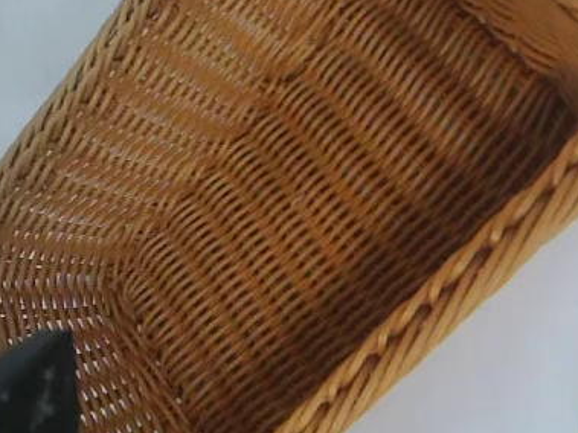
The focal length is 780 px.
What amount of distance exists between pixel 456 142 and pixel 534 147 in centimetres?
3.2

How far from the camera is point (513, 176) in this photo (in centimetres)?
29.5

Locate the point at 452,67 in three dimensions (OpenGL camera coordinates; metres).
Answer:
(0.067, 0.061, -0.317)

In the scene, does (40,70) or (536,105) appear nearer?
(536,105)

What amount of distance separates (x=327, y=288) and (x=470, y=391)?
0.073 meters

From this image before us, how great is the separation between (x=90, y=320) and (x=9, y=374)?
0.276 metres

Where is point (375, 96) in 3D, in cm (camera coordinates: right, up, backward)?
(3.7, 5.2, -33.4)

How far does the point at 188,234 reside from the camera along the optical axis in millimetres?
380

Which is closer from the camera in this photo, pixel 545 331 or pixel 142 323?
pixel 545 331

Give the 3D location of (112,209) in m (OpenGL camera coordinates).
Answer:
(-0.082, 0.003, -0.370)

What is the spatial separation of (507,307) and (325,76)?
130 millimetres

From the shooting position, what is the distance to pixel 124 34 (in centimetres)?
30.6

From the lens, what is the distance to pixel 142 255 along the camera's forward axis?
0.392 meters

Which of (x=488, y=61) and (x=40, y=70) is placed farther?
(x=40, y=70)

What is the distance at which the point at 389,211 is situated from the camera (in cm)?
32.4

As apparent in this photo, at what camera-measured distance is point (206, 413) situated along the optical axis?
14.14 inches

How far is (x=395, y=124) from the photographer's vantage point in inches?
12.86

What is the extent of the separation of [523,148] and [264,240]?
0.123 m

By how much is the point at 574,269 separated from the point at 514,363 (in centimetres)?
4.2

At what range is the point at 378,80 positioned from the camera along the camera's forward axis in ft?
1.097

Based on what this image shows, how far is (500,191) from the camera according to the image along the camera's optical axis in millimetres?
297
